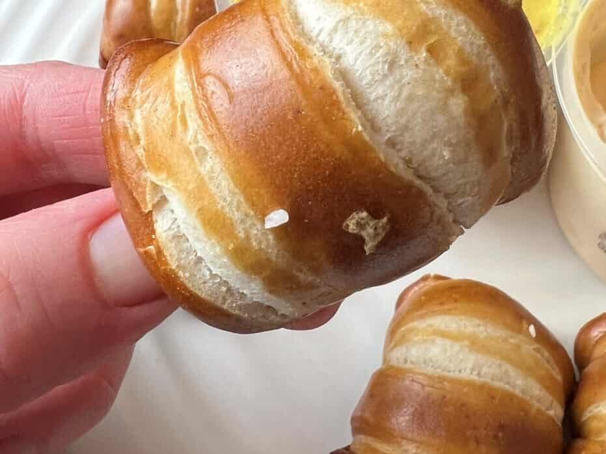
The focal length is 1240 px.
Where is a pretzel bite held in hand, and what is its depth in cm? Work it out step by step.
Position in the image: (328, 126)
Edge pixels: (135, 239), (522, 13)
Apparent size = √((522 − 135)² + (239 − 13)²) = 448 px
Physical size ≈ 4.6 cm
Depth = focal length × physical size / apparent size = 1240 × 4.6 / 448 = 12.7 cm
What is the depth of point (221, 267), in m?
0.130
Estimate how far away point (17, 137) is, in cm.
19.4
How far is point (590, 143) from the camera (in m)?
0.202
